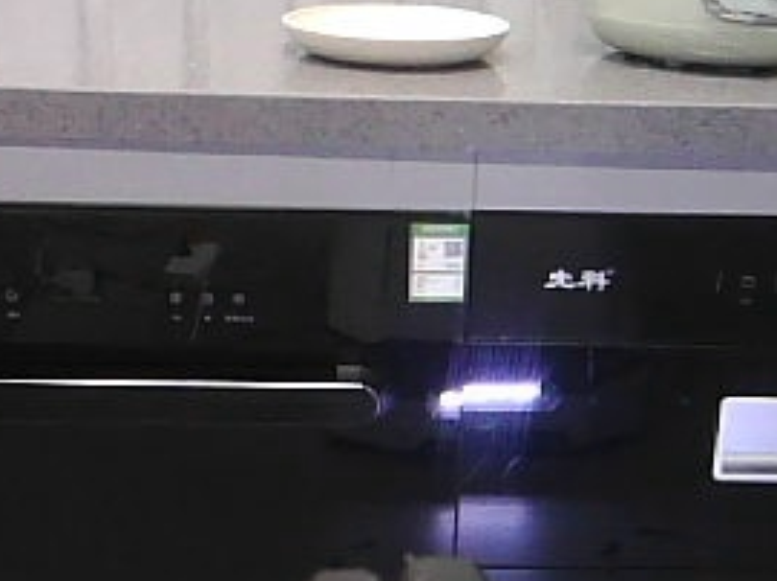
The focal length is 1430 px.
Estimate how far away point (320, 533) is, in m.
1.18
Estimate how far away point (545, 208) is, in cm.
109.3
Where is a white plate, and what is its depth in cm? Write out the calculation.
Location: (421, 44)
Endpoints: (292, 34), (505, 34)
Size in the image = 505 - 292 = 213 px
Actual size: about 17.4 cm
Depth = focal length * actual size / size in the image = 1430 * 17.4 / 213 = 116.8 cm
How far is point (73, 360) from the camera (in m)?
1.12
